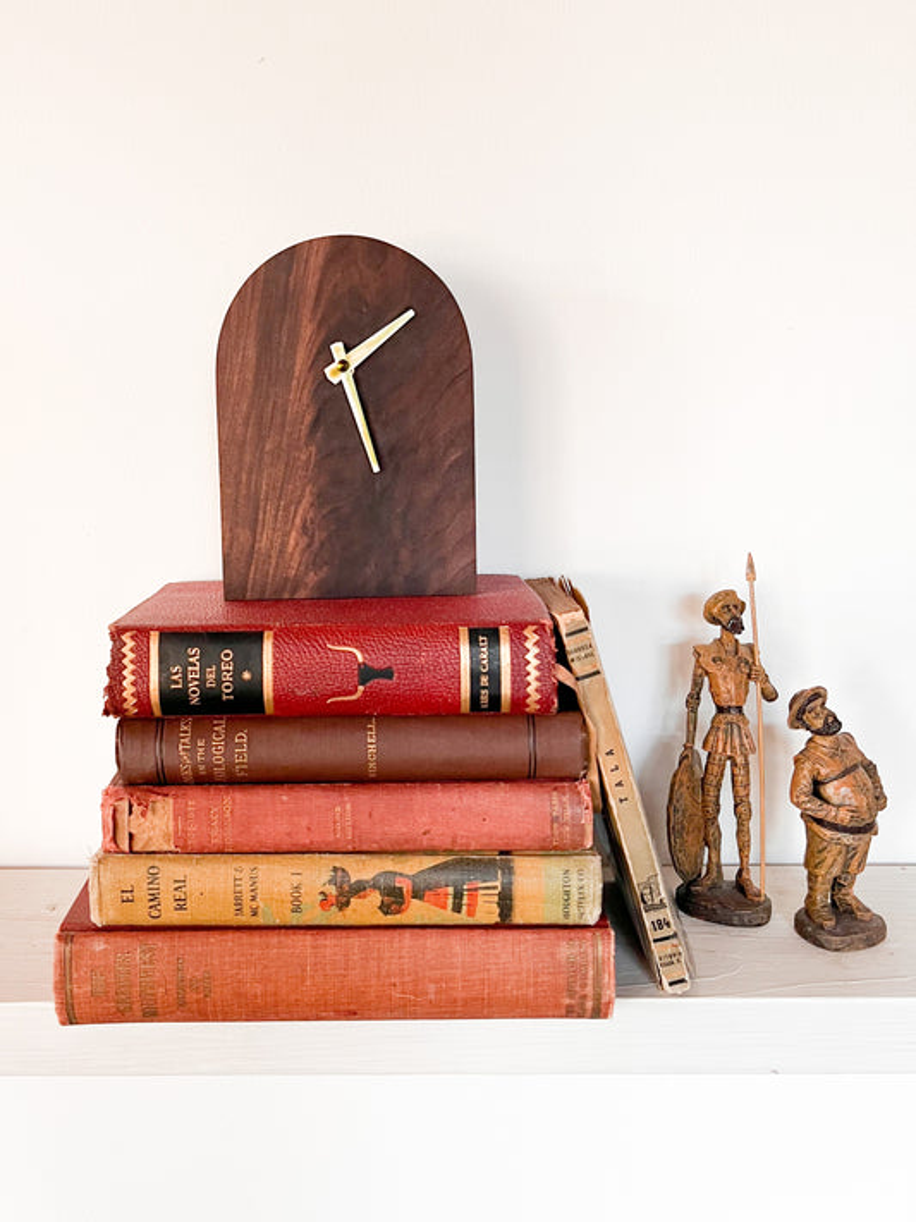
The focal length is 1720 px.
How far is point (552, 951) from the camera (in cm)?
68.2
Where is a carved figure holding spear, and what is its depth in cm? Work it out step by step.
Position in the image: (710, 777)
Opposite edges: (710, 918), (748, 557)
Apparent size = √((748 - 710)² + (918 - 557)²) = 363 px
Real size ≈ 16.4 cm
Distance = focal length · real size / apparent size = 1720 · 16.4 / 363 = 77.7 cm
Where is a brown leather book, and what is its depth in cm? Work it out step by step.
Position in the image: (348, 750)
Opposite edges: (117, 753), (585, 746)
Apparent size = √((585 - 117)² + (753 - 746)²) = 468 px
Real size ≈ 18.7 cm
Distance = focal length · real size / apparent size = 1720 · 18.7 / 468 = 68.7 cm
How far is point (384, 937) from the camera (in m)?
0.683
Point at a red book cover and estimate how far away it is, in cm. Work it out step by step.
Position in the image: (329, 971)
Opposite edges: (55, 971), (612, 971)
Apparent size = 612 - 55 = 557 px
Real size ≈ 22.1 cm
Distance = focal length · real size / apparent size = 1720 · 22.1 / 557 = 68.2 cm
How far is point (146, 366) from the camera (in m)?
0.805
